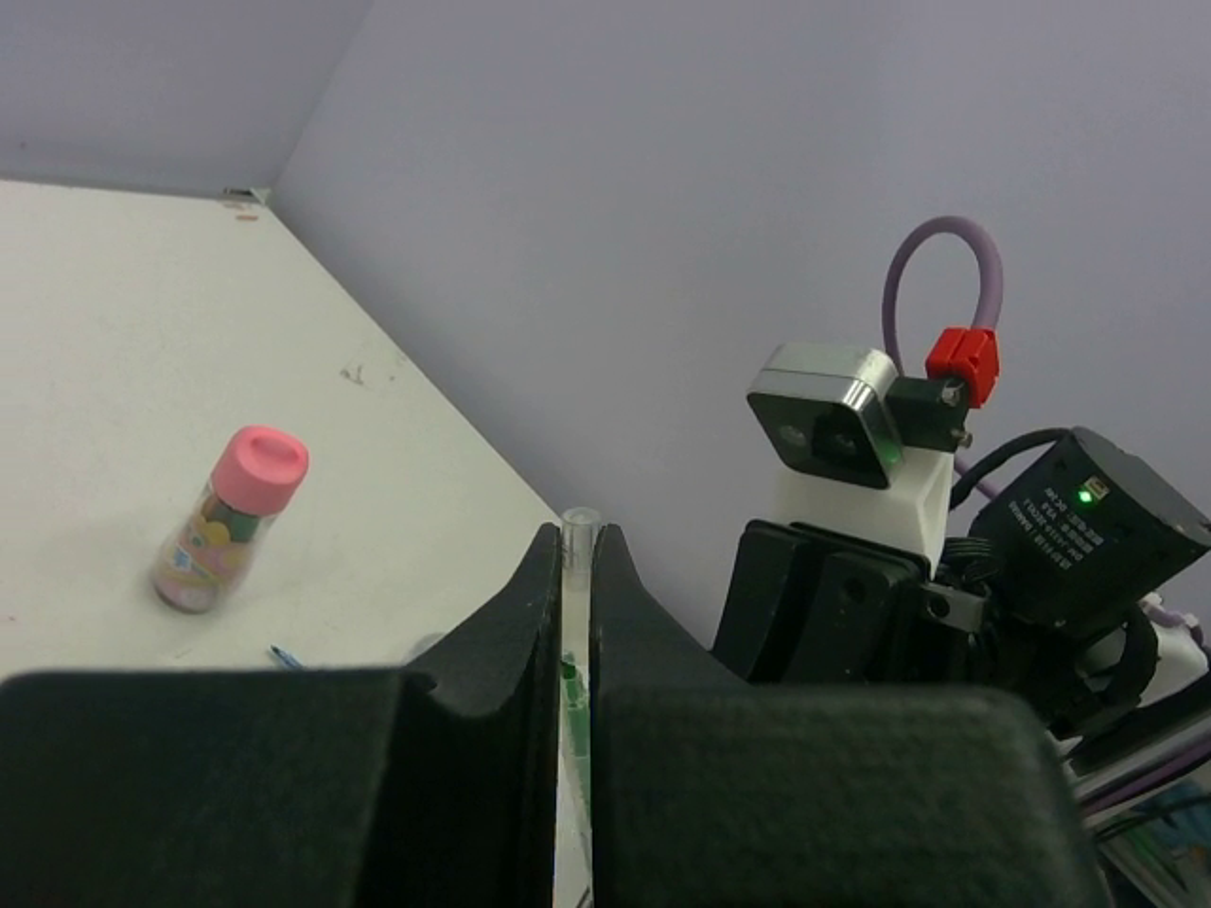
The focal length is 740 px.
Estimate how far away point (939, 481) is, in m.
0.221
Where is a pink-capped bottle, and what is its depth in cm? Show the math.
Position in the image: (203, 562)
Opposite edges: (199, 500), (261, 539)
Apparent size = √((261 - 199)² + (539 - 500)²) = 73 px
True size ≈ 3.9 cm
Depth = focal length × true size / apparent size = 740 × 3.9 / 73 = 39.5 cm
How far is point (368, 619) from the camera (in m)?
0.520
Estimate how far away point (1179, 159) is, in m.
0.544
